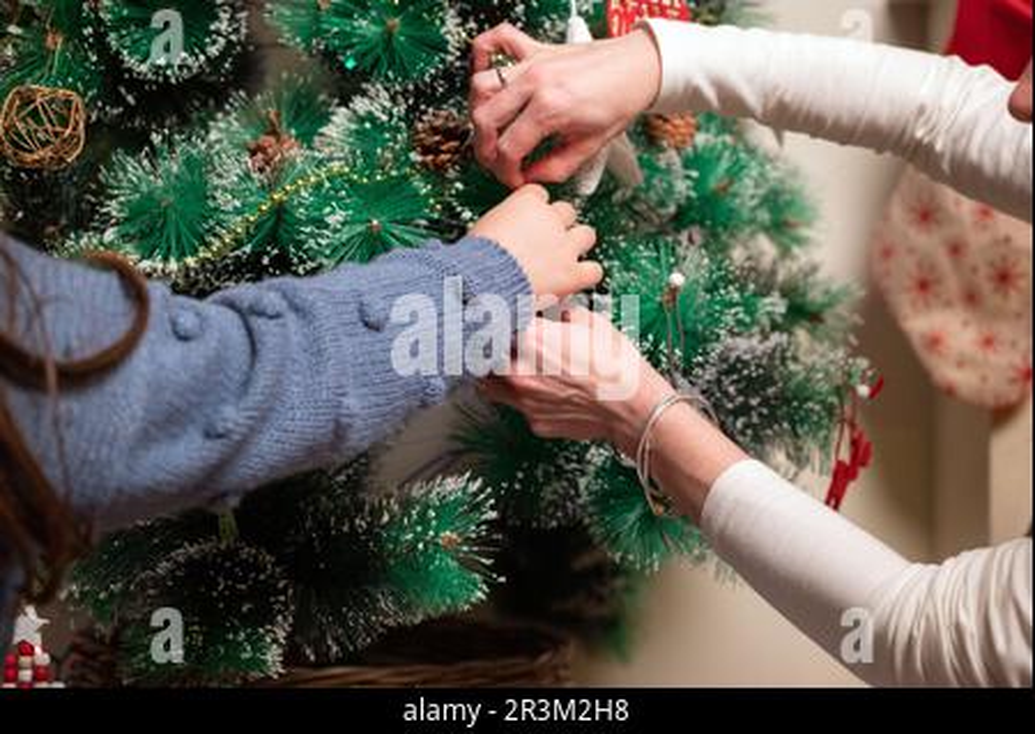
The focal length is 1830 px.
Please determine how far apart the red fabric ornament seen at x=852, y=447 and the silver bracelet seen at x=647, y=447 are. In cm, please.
~26.3 cm

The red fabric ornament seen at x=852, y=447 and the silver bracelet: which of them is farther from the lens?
The red fabric ornament

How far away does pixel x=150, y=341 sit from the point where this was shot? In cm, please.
~86.8 cm

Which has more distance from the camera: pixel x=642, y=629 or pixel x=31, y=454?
Pixel x=642, y=629

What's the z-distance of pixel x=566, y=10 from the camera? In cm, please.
~115.5 cm

